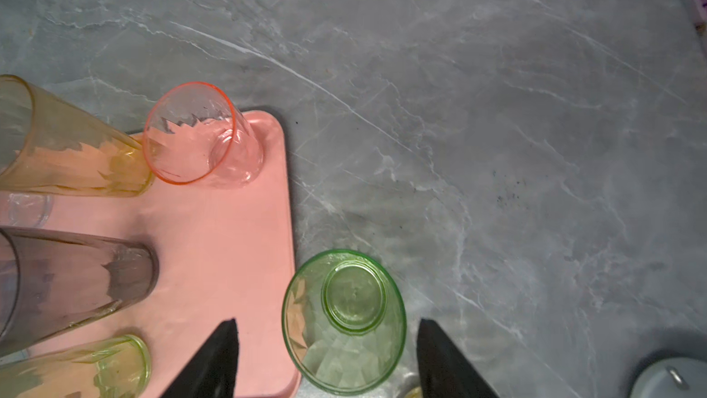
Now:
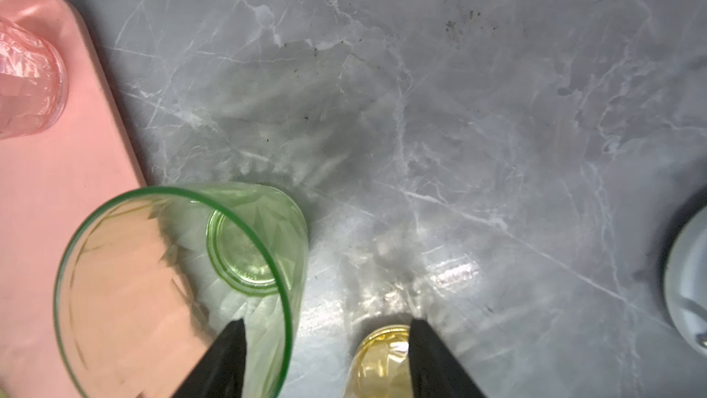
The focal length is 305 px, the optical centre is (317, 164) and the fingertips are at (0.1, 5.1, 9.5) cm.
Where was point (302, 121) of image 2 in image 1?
[398, 228]
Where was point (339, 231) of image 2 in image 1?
[408, 306]
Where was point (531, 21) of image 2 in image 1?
[550, 210]
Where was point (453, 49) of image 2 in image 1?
[499, 212]
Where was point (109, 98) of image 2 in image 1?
[285, 181]
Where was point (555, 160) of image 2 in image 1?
[558, 300]
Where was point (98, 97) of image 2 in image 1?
[276, 178]
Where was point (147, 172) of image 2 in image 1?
[293, 232]
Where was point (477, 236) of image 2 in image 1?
[501, 338]
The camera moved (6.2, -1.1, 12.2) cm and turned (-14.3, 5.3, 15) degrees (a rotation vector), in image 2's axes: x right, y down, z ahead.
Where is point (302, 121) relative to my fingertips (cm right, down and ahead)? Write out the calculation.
Same point in image 1: (398, 228)
Lens distortion: small
Without the rotation = (398, 228) rotated by (14.3, -5.3, -15) degrees = (371, 133)
Shift in x = 371 - 302 = 69 px
Pixels from centre = 371 - 317 = 54 px
Depth = (focal length · move right - pixels from centre · move ahead) / shift = (305 · 6.2 - 54 · 12.2) / 69 = (1891 - 658.8) / 69 = 1232.2 / 69 = 17.9 cm
Right of the camera = (x - centre x) · depth / focal length = (302 - 317) · 17.9 / 305 = -0.9 cm
Down from the camera = (y - centre y) · depth / focal length = (121 - 164) · 17.9 / 305 = -2.5 cm
Offset = (right, down, depth) - fingertips = (-0.9, -2.5, 17.9) - (0.1, 5.1, 9.5) = (-1.0, -7.6, 8.4) cm
Between the fingers? no
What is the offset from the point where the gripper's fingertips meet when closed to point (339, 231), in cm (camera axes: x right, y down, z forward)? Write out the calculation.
Same point in image 1: (408, 306)
Lens distortion: small
Without the rotation = (408, 306) rotated by (14.3, -5.3, -15) degrees = (394, 198)
Shift in x = 394 - 339 = 55 px
Pixels from centre = 394 - 317 = 77 px
Depth = (focal length · move right - pixels from centre · move ahead) / shift = (305 · 6.2 - 77 · 12.2) / 55 = (1891 - 939.4) / 55 = 951.6 / 55 = 17.3 cm
Right of the camera ≈ 1.2 cm
Down from the camera ≈ 3.6 cm
Offset = (right, down, depth) - fingertips = (1.2, 3.6, 17.3) - (0.1, 5.1, 9.5) = (1.1, -1.5, 7.8) cm
Between the fingers? no
